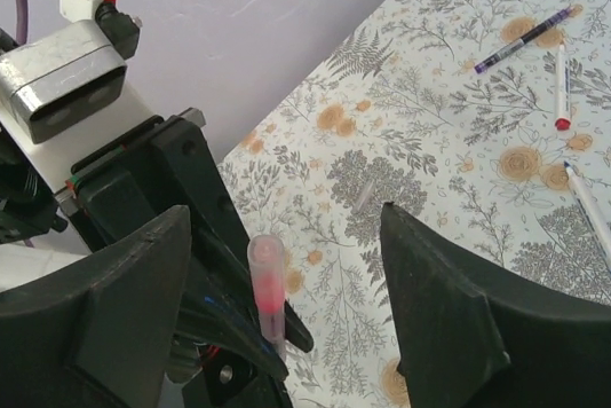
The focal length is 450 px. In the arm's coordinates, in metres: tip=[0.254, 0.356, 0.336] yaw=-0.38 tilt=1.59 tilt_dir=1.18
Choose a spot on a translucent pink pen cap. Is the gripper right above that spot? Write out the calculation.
Translucent pink pen cap: pixel (264, 252)
Spot straight below the gripper: (535, 401)
Offset right in the image ~ -0.017 m
Offset up in the image ~ -0.004 m
Image right, in the arm's axes = (cos(yaw), sin(yaw)) = (cos(-0.38), sin(-0.38)) = (0.929, -0.371)
Image up, in the arm's axes = (-sin(yaw), cos(yaw)) = (0.371, 0.929)
Move = offset right * image right + offset up * image up = -0.017 * (0.929, -0.371) + (-0.004) * (0.371, 0.929) = (-0.017, 0.003) m
New position = tip + move = (0.254, 0.356) + (-0.017, 0.003) = (0.237, 0.359) m
Distance to move = sqrt((-0.017)**2 + 0.003**2) = 0.017 m
Lined up (within 0.02 m)? 0.017 < 0.02, so yes
